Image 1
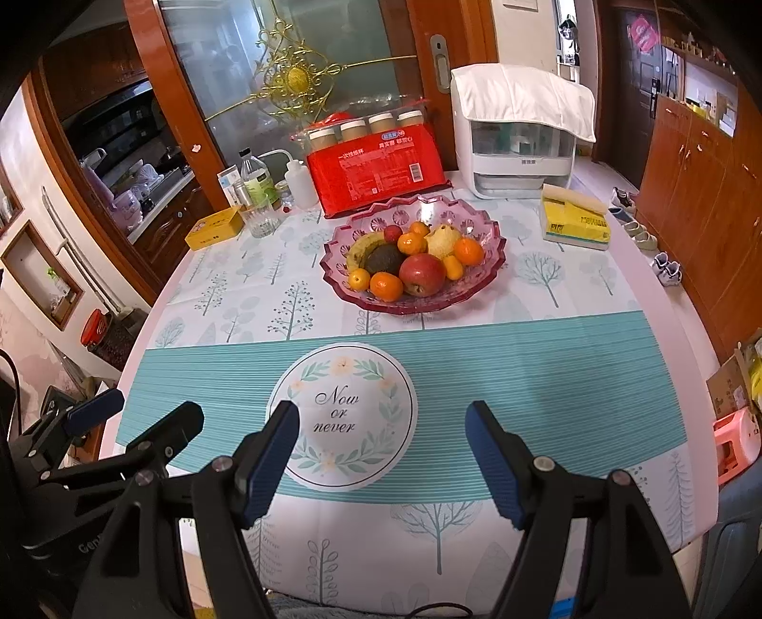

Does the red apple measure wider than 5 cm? Yep.
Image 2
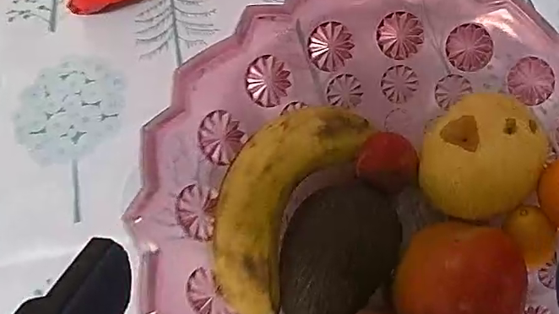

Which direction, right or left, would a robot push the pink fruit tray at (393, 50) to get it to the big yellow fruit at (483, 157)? right
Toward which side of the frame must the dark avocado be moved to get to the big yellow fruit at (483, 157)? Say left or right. right
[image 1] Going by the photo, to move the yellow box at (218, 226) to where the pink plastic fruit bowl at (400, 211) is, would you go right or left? right
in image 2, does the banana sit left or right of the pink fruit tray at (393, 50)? left
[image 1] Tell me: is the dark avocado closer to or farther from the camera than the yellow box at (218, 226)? closer
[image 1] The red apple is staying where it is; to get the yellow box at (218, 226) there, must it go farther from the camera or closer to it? closer
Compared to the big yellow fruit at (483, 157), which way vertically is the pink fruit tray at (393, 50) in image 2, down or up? up
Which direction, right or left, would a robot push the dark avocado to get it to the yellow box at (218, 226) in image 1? left
